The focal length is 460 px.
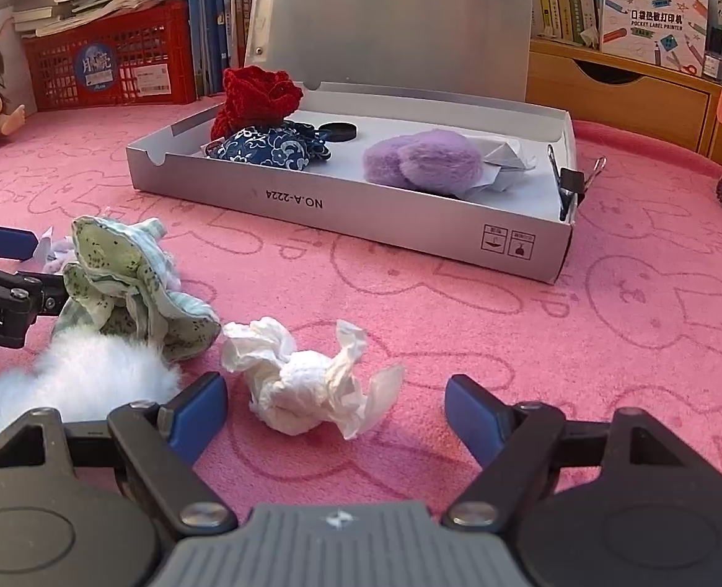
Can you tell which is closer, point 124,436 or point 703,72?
point 124,436

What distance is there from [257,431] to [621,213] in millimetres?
279

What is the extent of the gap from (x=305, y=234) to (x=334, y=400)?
15.0cm

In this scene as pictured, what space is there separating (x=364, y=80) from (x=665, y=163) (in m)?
0.324

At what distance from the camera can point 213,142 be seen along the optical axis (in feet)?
1.057

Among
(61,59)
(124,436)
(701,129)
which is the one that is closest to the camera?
(124,436)

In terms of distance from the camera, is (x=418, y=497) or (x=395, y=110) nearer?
(x=418, y=497)

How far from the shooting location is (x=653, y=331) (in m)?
0.194

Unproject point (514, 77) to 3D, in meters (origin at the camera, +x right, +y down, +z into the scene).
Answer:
(0.148, -0.202, 0.387)

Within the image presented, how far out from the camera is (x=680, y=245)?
25.6 cm

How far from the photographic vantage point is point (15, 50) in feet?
1.788

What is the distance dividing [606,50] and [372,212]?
0.345 metres

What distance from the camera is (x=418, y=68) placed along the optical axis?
0.423 meters

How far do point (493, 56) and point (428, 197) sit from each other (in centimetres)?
26.2

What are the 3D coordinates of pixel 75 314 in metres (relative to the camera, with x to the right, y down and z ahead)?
(-0.108, 0.009, 0.152)

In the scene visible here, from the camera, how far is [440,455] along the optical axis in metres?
0.150

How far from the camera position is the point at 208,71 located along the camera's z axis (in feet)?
1.709

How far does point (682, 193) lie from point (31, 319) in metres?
0.455

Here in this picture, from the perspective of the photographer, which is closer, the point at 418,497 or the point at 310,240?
the point at 418,497

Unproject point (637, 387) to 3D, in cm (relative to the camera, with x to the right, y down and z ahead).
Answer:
(11.7, 4.1, 16.8)

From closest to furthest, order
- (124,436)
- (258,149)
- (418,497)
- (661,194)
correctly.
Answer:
(124,436) → (418,497) → (258,149) → (661,194)

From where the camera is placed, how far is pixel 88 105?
59.3 centimetres

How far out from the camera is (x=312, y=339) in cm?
19.3
